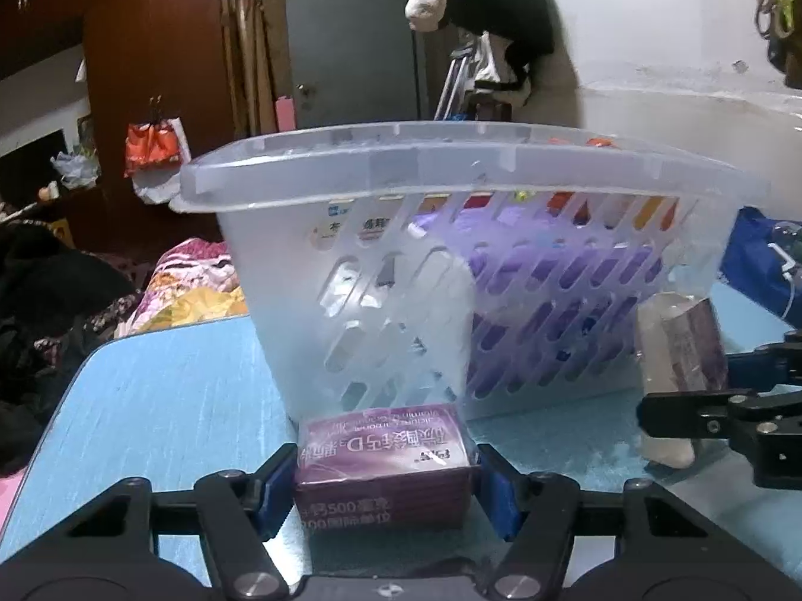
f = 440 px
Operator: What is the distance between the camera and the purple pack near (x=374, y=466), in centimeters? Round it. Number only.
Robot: 13
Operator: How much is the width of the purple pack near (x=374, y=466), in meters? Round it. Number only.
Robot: 0.05
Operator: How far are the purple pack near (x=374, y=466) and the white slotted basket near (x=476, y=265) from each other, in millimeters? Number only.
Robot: 86
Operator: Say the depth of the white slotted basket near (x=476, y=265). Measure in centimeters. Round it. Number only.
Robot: 16
